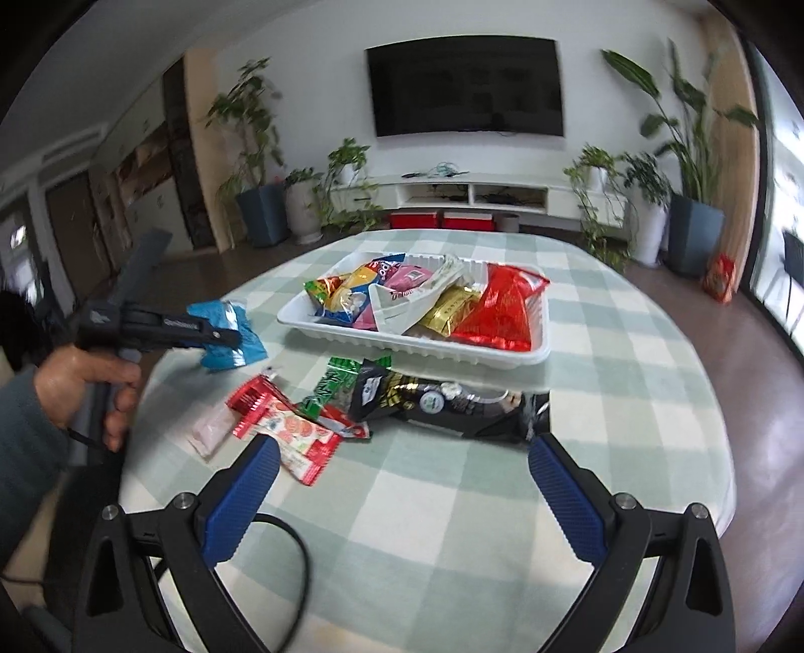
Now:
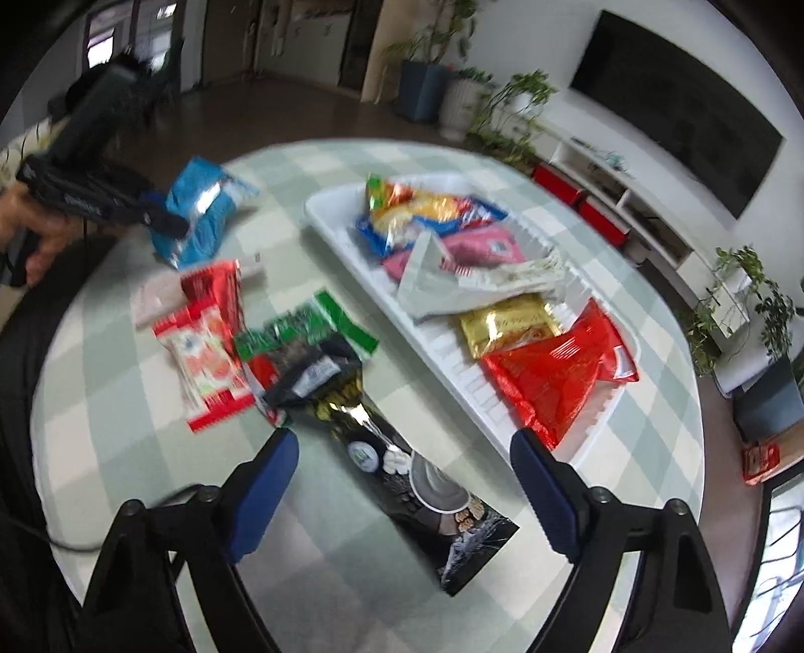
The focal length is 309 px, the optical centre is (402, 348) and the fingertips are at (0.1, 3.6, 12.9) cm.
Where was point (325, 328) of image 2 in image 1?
[350, 375]
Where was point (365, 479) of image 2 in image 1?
[441, 425]
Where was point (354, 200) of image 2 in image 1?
[305, 303]
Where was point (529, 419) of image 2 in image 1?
[504, 344]
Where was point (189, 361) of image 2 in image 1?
[280, 435]
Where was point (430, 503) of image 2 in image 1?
[486, 399]
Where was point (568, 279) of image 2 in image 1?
[467, 265]
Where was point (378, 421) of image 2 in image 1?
[425, 381]
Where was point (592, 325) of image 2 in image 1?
[497, 274]
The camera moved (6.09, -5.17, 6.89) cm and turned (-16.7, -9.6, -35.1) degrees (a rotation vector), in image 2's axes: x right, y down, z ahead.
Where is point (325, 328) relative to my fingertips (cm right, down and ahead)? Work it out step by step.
Match in image 1: (350, 375)
Lens distortion: small
Corrected for the turn = (350, 375) rotated by (16.7, 9.6, 35.1) degrees = (420, 270)
Parallax in x = 420 - 325 = 95 px
Pixels from centre = 420 - 402 = 18 px
Depth = (focal length × move right - pixels from centre × move ahead) / parallax = (309 × 6.09 - 18 × 6.89) / 95 = (1881.81 - 124.02) / 95 = 1757.79 / 95 = 18.5 cm
Right of the camera ≈ -4.8 cm
Down from the camera ≈ -1.2 cm
From the fingertips = (right, down, depth) - fingertips = (-4.8, -1.2, 18.5) - (0.1, 3.6, 12.9) = (-4.9, -4.8, 5.6) cm
Between the fingers? no
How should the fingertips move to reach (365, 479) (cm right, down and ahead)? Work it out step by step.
Match in image 1: (441, 425)
Lens distortion: small
Corrected for the turn = (441, 425) rotated by (16.7, 9.6, 35.1) degrees = (465, 363)
Parallax in y = 363 - 479 = -116 px
Pixels from centre = 363 - 348 = 15 px
Depth = (focal length × move down - pixels from centre × move ahead) / parallax = (309 × (-5.17) - 15 × 6.89) / (-116) = (-1597.53 - 103.35) / (-116) = -1700.88 / (-116) = 14.7 cm
Right of the camera ≈ -1.9 cm
Down from the camera ≈ 6.7 cm
From the fingertips = (right, down, depth) - fingertips = (-1.9, 6.7, 14.7) - (0.1, 3.6, 12.9) = (-2.0, 3.1, 1.8) cm
Between the fingers? no
